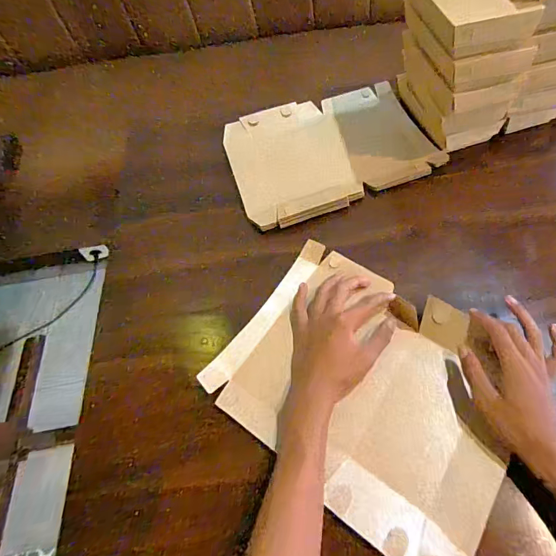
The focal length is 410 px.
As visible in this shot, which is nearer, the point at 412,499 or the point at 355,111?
the point at 412,499

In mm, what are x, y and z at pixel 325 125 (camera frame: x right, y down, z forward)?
(84, -269, 676)

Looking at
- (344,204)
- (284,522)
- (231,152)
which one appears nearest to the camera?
(284,522)

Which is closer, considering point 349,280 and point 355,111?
point 349,280

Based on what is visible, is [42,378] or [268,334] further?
[42,378]

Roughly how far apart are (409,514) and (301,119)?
579 mm

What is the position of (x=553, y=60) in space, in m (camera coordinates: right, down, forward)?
(0.378, -0.298, 0.474)

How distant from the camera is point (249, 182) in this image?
0.630 meters

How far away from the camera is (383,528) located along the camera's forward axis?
41.6 cm

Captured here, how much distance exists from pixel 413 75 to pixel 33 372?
4.490 feet

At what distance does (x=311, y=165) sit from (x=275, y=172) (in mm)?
58

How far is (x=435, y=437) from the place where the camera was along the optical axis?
444 millimetres

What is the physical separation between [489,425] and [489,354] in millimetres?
73

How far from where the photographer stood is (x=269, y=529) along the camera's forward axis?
379 millimetres

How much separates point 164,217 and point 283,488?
38.3 cm

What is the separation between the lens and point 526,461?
1.322ft

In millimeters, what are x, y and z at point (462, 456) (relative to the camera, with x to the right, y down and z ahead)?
(194, 183, 428)

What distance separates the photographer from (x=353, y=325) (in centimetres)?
47.7

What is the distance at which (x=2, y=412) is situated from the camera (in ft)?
4.469

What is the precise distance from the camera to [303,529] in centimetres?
38.2

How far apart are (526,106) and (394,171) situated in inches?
9.01

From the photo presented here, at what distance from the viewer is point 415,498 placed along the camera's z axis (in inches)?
16.72

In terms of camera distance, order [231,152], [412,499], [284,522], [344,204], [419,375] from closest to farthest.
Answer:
1. [284,522]
2. [412,499]
3. [419,375]
4. [344,204]
5. [231,152]
